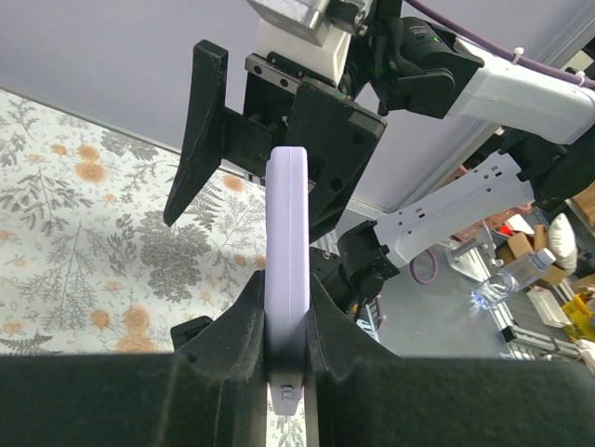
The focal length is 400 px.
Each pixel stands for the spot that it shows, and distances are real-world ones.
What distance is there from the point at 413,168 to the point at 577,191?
442 millimetres

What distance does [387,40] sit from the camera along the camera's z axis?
314mm

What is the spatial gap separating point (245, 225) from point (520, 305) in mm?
2972

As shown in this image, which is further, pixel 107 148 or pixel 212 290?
pixel 107 148

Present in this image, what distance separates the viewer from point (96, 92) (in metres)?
0.677

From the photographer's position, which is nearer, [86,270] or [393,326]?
[86,270]

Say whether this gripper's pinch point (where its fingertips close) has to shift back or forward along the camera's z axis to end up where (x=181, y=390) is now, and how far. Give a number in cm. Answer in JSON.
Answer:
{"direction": "back", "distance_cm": 11.0}

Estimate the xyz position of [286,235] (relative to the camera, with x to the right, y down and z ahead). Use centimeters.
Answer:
(-0.3, 0.3, 11.3)

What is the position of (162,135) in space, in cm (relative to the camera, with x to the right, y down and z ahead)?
(-24.1, -15.6, 70.8)

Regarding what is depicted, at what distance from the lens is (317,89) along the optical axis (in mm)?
245

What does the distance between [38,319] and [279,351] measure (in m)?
0.405

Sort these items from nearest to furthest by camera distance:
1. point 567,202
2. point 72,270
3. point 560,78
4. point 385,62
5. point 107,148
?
point 385,62 < point 560,78 < point 72,270 < point 107,148 < point 567,202

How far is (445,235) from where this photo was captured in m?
0.530

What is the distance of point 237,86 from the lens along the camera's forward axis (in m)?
0.703

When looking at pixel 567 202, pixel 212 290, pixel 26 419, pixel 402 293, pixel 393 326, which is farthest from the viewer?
pixel 567 202

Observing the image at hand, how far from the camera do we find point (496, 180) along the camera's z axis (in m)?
0.488

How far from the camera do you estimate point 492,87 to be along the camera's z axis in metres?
0.360

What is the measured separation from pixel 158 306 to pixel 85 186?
0.205 metres

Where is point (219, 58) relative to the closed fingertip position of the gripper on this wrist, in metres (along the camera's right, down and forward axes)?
(-0.045, -0.123, 0.100)

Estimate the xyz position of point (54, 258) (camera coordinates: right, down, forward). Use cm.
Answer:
(-28.2, 4.0, 45.6)

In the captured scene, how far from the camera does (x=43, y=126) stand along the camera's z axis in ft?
1.894

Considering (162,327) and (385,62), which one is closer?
(385,62)

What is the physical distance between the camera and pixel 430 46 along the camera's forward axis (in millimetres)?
322

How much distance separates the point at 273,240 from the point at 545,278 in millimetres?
3822

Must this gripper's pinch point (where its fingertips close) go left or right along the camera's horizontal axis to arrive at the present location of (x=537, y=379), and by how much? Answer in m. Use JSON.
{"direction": "right", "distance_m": 0.023}

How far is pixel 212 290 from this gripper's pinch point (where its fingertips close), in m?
0.418

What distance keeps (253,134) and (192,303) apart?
0.971 feet
